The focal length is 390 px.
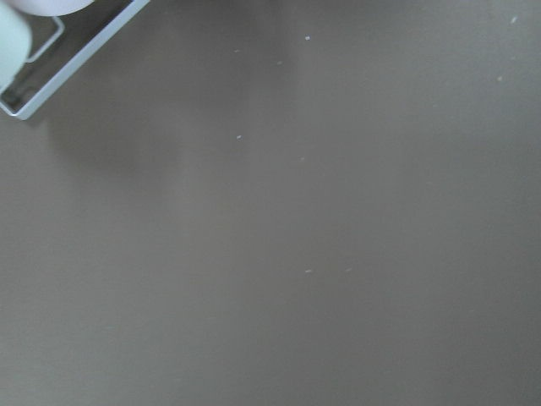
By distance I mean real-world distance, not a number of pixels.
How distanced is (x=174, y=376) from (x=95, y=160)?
204mm

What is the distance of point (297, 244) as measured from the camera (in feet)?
1.162

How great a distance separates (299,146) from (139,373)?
246 millimetres

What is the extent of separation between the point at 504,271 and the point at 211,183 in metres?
0.280

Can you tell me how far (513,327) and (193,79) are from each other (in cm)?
37.0

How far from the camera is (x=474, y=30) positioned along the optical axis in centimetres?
36.6

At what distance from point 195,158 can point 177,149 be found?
0.058 ft

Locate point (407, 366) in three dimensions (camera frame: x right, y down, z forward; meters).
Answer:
(0.123, 0.146, 0.355)

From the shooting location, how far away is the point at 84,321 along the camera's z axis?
0.344m

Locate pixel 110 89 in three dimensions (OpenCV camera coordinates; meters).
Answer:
(-0.143, -0.104, 0.351)

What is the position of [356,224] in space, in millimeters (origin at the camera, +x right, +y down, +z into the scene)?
(77, 17, 357)

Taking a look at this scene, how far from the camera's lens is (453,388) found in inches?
14.01

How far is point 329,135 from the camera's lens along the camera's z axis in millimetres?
358

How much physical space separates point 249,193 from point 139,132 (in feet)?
0.369

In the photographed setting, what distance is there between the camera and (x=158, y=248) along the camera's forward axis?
349 millimetres

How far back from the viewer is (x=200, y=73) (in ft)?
1.163

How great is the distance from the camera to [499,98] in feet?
1.200

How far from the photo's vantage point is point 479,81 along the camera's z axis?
0.365 meters
